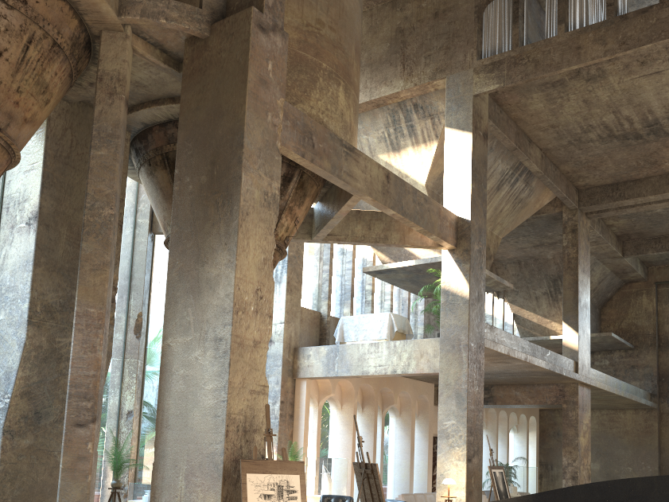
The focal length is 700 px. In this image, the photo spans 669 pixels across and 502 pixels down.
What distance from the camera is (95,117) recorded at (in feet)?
27.0

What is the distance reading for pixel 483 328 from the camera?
1368 centimetres

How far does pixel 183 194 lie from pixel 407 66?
8.79m

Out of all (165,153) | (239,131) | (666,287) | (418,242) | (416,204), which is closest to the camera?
(239,131)

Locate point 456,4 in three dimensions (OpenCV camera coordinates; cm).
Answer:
(250, -498, 1533)

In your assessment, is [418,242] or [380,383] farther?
[380,383]

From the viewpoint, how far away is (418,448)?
65.9ft

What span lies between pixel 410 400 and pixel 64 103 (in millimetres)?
12642

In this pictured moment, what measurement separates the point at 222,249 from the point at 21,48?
2946 millimetres

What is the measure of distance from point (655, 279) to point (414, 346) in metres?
16.9

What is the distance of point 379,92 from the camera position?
15974mm

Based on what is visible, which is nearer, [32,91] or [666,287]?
[32,91]

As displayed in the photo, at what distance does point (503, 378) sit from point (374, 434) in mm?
3841

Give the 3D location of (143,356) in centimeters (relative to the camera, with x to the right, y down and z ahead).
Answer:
(-363, 198, 1315)

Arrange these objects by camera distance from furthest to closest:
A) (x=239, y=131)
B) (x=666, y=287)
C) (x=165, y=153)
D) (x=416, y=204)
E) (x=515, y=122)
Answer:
(x=666, y=287) > (x=515, y=122) > (x=416, y=204) > (x=165, y=153) > (x=239, y=131)

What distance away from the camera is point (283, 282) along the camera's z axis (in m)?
16.2

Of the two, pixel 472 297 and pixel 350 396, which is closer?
pixel 472 297

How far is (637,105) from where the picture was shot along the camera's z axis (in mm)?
15747

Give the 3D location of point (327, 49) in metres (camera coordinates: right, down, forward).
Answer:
(-0.11, -2.97, 11.10)

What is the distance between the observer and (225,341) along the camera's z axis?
23.7 feet

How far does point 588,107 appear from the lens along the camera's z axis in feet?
52.3

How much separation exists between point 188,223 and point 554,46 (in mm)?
8771

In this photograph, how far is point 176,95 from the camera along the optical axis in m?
10.1
